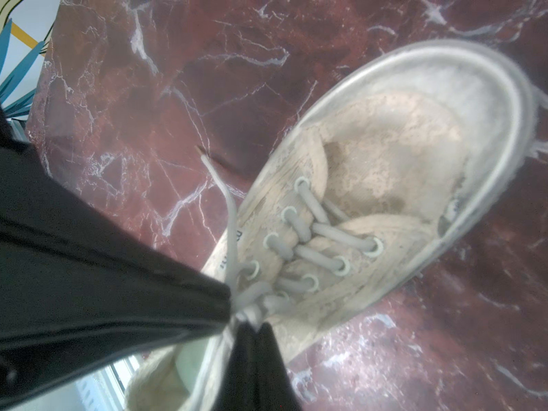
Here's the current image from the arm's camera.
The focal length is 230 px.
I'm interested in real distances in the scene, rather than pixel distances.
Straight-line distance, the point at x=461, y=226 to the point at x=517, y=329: 72mm.
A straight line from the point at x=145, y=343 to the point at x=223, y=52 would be 209mm long.
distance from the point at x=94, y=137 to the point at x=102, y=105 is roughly 41mm
